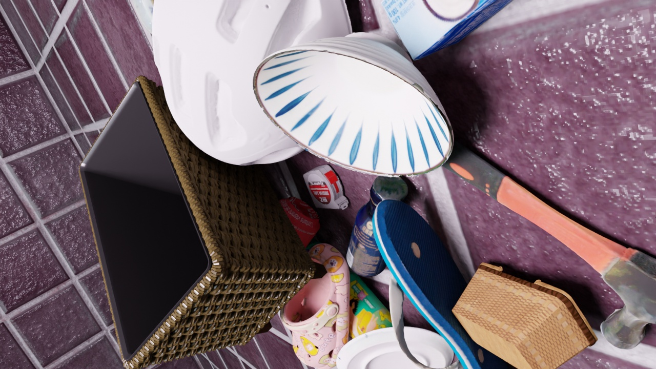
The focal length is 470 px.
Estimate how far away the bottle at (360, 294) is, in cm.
70.7
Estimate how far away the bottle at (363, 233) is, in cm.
56.7
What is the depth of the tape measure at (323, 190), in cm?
65.0
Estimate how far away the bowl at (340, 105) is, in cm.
41.1
